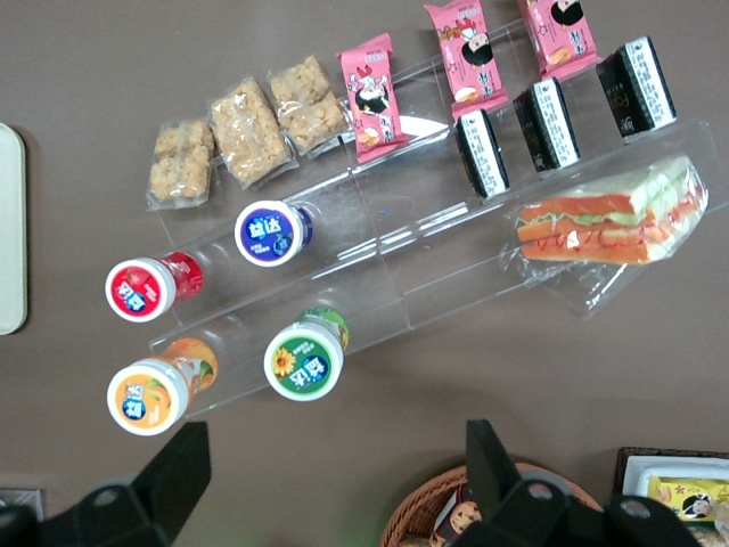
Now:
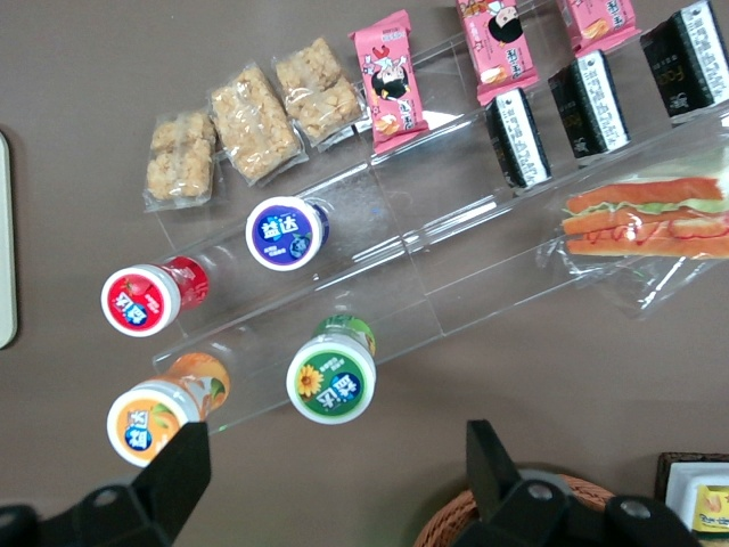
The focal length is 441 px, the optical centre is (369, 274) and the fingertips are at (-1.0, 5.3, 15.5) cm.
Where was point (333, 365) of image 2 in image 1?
[304, 349]
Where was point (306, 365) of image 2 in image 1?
[281, 348]
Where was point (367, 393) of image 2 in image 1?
[333, 374]
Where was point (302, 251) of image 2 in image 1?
[284, 249]
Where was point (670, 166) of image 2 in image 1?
[604, 183]
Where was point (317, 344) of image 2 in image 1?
[291, 330]
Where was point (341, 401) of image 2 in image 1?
[310, 381]
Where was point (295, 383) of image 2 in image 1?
[271, 364]
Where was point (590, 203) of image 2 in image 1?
[539, 213]
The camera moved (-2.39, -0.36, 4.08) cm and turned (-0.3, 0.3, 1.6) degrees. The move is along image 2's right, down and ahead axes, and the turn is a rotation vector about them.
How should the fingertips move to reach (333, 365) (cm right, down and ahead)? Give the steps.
In image 1: (304, 349)
Lens distortion: small
With the camera's turn undone = (304, 349) rotated by (0.3, -0.3, -1.6) degrees = (304, 349)
Disparity in x = 304 - 333 = -29 px
Pixels from centre = 304 - 369 = -65 px
Depth = (focal length · move right - pixels from centre · move ahead) / disparity = (441 · (-2.39) - (-65) · 4.08) / (-29) = (-1053.99 - (-265.2)) / (-29) = -788.79 / (-29) = 27.2 cm
Right of the camera = (x - centre x) · depth / focal length = (333 - 369) · 27.2 / 441 = -2.2 cm
Down from the camera = (y - centre y) · depth / focal length = (365 - 274) · 27.2 / 441 = 5.6 cm
Offset = (right, down, depth) - fingertips = (-2.2, 5.6, 27.2) - (-1.0, 5.3, 15.5) = (-1.2, 0.3, 11.7) cm
Would the fingertips close on that exact spot? no
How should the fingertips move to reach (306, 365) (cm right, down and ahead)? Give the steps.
In image 1: (281, 348)
Lens distortion: small
With the camera's turn undone = (281, 348) rotated by (0.3, -0.3, -1.6) degrees = (281, 348)
Disparity in x = 281 - 306 = -25 px
Pixels from centre = 281 - 369 = -88 px
Depth = (focal length · move right - pixels from centre · move ahead) / disparity = (441 · (-2.39) - (-88) · 4.08) / (-25) = (-1053.99 - (-359.04)) / (-25) = -694.95 / (-25) = 27.8 cm
Right of the camera = (x - centre x) · depth / focal length = (306 - 369) · 27.8 / 441 = -4.0 cm
Down from the camera = (y - centre y) · depth / focal length = (365 - 274) · 27.8 / 441 = 5.7 cm
Offset = (right, down, depth) - fingertips = (-4.0, 5.7, 27.8) - (-1.0, 5.3, 15.5) = (-3.0, 0.4, 12.3) cm
Would the fingertips close on that exact spot? no
